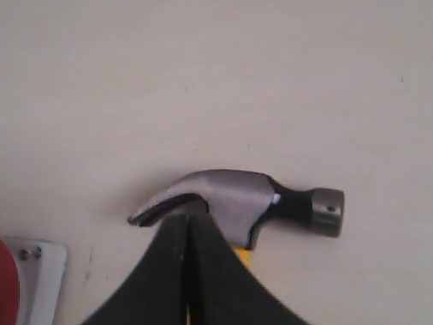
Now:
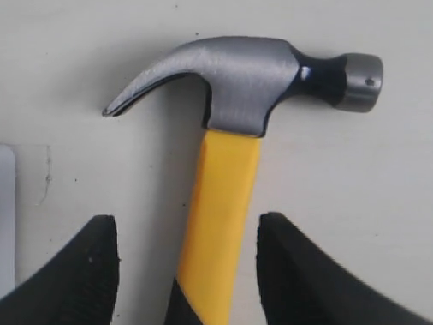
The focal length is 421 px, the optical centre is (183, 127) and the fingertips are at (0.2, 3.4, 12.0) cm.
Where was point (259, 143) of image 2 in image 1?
[249, 254]
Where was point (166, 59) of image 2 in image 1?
[177, 183]
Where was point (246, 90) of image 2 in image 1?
[235, 209]
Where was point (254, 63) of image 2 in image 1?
[241, 190]
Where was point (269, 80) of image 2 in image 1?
[252, 202]
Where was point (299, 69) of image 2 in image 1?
[273, 195]
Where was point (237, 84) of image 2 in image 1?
[228, 204]
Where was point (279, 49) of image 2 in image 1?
[260, 180]
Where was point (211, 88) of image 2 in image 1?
[209, 207]
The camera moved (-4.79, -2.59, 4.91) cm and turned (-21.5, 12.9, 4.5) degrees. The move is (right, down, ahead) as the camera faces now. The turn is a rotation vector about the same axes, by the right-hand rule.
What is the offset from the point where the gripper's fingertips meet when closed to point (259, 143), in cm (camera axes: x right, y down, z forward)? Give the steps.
Same point in image 1: (249, 254)
Lens distortion: small
Without the rotation = (249, 254) rotated by (21.5, -12.9, -4.5) degrees = (155, 90)
Shift in x = 155 - 259 = -104 px
Pixels from centre = 155 - 183 = -28 px
Depth = (focal length * move right - pixels from centre * move ahead) / shift = (421 * (-4.79) - (-28) * 4.91) / (-104) = (-2016.59 - (-137.48)) / (-104) = -1879.11 / (-104) = 18.1 cm
Right of the camera = (x - centre x) * depth / focal length = (259 - 183) * 18.1 / 421 = 3.3 cm
Down from the camera = (y - centre y) * depth / focal length = (143 - 127) * 18.1 / 421 = 0.7 cm
Offset = (right, down, depth) - fingertips = (3.3, 0.7, 18.1) - (0.2, 3.4, 12.0) = (3.1, -2.7, 6.1) cm
Between the fingers? no
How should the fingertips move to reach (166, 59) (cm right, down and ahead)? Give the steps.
Same point in image 1: (177, 183)
Lens distortion: small
Without the rotation = (177, 183) rotated by (21.5, -12.9, -4.5) degrees = (76, 26)
Shift in x = 76 - 166 = -90 px
Pixels from centre = 76 - 183 = -107 px
Depth = (focal length * move right - pixels from centre * move ahead) / shift = (421 * (-4.79) - (-107) * 4.91) / (-90) = (-2016.59 - (-525.37)) / (-90) = -1491.22 / (-90) = 16.6 cm
Right of the camera = (x - centre x) * depth / focal length = (166 - 183) * 16.6 / 421 = -0.7 cm
Down from the camera = (y - centre y) * depth / focal length = (59 - 127) * 16.6 / 421 = -2.7 cm
Offset = (right, down, depth) - fingertips = (-0.7, -2.7, 16.6) - (0.2, 3.4, 12.0) = (-0.9, -6.1, 4.6) cm
Between the fingers? no
